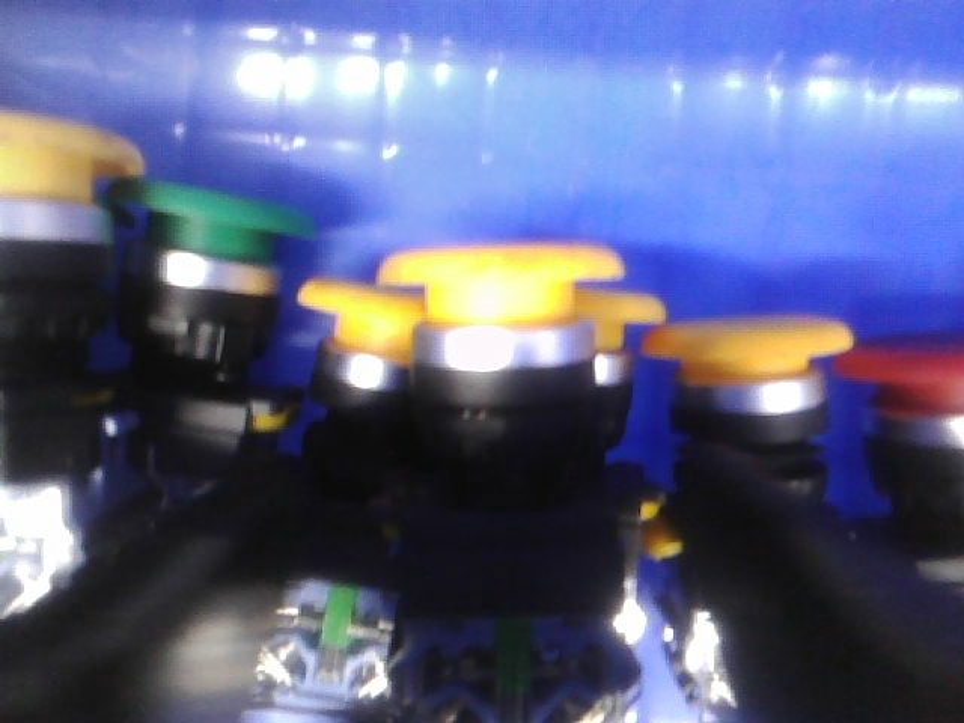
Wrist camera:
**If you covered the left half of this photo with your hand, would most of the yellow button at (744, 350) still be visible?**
Yes.

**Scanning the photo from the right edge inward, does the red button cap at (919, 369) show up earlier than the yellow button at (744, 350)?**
Yes.

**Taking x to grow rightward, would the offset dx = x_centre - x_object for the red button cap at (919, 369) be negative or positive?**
Negative.

